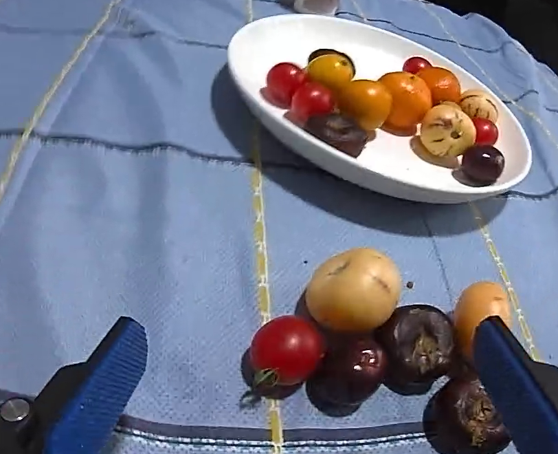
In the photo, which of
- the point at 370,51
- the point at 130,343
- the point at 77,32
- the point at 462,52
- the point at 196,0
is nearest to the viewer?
the point at 130,343

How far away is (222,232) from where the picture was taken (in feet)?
0.73

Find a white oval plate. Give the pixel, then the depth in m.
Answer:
(519,157), 0.292 m

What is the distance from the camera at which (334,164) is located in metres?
0.23

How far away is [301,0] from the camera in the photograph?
0.46m

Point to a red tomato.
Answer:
(288, 348)

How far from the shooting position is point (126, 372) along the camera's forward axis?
10.6 cm

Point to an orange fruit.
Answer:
[479, 308]

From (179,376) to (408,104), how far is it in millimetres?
243

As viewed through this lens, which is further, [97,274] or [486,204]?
[486,204]

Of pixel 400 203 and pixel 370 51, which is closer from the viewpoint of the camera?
pixel 400 203

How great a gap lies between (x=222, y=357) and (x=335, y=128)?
0.491 ft

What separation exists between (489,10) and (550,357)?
1.43 meters

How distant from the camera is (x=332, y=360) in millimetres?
165

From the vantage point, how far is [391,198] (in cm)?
27.0

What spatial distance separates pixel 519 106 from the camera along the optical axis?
1.391 feet

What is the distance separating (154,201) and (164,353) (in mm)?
89

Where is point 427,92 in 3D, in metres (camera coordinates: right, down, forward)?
(0.114, -0.103, 0.299)

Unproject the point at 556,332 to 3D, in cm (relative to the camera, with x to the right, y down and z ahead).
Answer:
(17.4, 6.9, 22.0)

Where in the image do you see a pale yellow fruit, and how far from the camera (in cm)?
[352,289], 17.2 cm

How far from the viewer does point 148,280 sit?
193 mm
